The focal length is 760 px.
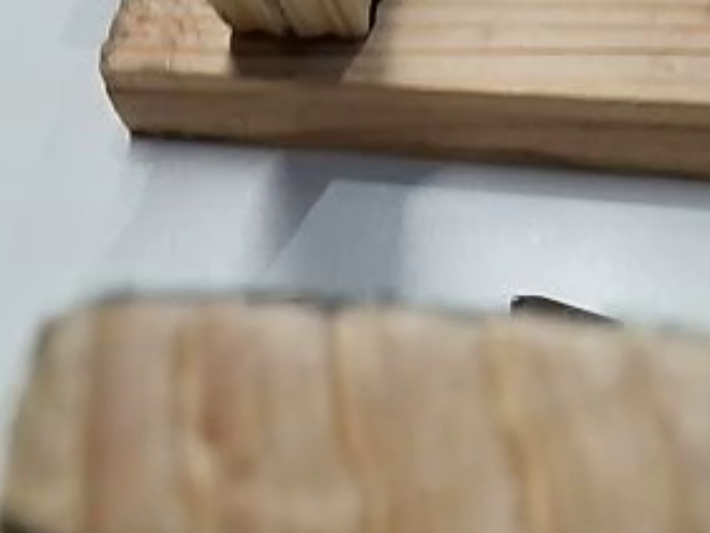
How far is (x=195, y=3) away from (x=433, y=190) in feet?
0.25

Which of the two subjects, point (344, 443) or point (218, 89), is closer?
point (344, 443)

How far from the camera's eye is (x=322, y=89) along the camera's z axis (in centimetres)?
17.8

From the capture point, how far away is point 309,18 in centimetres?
17.7

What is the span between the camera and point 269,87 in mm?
181

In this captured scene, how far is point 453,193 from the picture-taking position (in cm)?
18.8

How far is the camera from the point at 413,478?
2.11 inches

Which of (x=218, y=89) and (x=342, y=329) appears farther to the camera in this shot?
(x=218, y=89)

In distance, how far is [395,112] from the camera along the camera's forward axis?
7.08 inches

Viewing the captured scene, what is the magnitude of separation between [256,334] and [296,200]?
0.447ft

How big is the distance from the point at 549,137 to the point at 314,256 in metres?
0.06

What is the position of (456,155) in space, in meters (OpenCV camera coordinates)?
(0.025, -0.027, 0.186)

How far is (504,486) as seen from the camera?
5.3cm

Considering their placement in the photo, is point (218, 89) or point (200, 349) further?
point (218, 89)

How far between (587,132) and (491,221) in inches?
1.18

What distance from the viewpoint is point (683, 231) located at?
0.571 feet

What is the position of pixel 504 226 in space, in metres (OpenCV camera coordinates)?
(0.036, -0.010, 0.182)

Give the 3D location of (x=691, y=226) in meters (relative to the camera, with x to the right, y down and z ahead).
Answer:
(0.078, -0.009, 0.174)

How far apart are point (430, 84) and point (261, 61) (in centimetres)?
4.1

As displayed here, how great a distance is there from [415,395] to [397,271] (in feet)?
0.41

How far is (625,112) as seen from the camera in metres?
0.17
